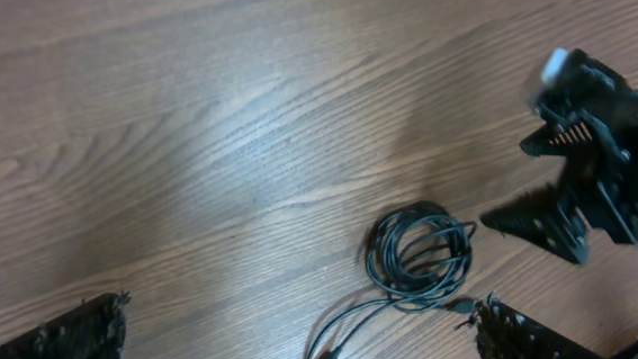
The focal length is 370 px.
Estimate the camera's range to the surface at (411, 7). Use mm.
~427 millimetres
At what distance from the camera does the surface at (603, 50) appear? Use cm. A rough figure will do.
~51 centimetres
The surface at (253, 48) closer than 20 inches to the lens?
yes
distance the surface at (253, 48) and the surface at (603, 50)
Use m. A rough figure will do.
~0.48 metres
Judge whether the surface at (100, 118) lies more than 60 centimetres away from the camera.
no
